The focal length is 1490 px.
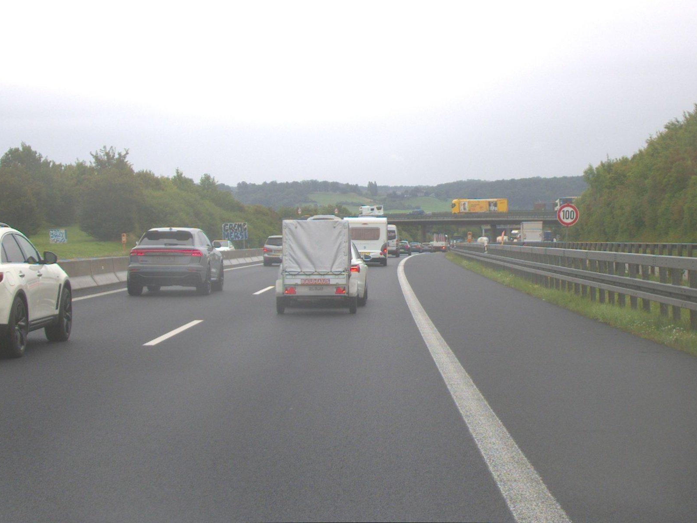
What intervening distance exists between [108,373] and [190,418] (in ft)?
13.8

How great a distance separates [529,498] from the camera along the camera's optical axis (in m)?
8.73

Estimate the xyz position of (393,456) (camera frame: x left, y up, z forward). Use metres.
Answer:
(-0.31, -1.33, 10.29)

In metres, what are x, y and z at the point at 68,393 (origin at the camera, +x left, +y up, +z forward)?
(2.70, -1.27, 14.41)

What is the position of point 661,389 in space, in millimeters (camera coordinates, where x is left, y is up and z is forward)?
(-3065, -1248, 14593)

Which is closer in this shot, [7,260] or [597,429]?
[597,429]

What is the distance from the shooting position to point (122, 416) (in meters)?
12.5

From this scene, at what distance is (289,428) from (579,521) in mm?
4108

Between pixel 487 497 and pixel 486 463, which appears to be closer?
pixel 487 497

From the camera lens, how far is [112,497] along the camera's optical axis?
8.70 m

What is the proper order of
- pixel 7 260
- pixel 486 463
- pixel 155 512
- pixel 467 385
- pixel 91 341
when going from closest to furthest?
1. pixel 155 512
2. pixel 486 463
3. pixel 467 385
4. pixel 7 260
5. pixel 91 341

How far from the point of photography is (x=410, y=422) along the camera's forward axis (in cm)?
1209

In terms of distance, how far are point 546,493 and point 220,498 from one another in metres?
1.93

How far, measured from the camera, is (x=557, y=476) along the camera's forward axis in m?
9.43

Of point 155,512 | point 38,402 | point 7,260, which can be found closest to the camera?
point 155,512

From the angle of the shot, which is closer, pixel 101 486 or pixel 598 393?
pixel 101 486

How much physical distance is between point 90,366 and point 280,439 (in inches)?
254

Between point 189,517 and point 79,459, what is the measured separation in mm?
2376

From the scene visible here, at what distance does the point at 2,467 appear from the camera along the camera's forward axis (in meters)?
9.76

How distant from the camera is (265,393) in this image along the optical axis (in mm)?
14247

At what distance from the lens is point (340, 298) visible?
2855 cm

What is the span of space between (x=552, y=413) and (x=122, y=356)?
7.37 m

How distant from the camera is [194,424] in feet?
39.5
